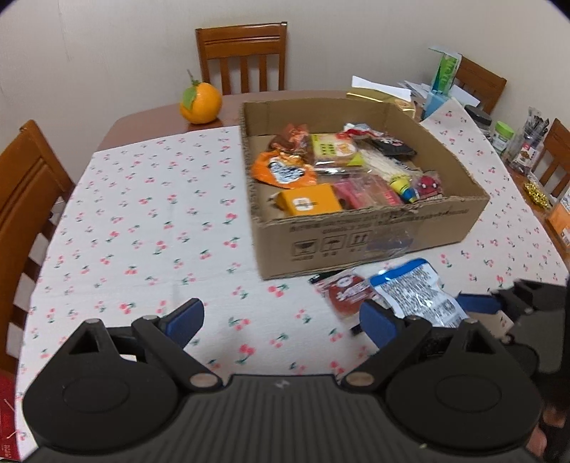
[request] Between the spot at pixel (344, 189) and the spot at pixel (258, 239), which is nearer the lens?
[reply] the spot at pixel (258, 239)
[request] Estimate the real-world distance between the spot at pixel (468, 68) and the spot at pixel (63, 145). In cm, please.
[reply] 229.0 cm
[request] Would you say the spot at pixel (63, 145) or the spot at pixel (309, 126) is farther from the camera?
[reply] the spot at pixel (63, 145)
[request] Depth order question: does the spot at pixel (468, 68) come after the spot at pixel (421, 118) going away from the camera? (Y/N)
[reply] Y
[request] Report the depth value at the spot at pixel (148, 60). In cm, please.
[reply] 87.7 cm
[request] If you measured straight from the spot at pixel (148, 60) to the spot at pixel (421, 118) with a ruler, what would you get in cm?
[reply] 112.1 cm
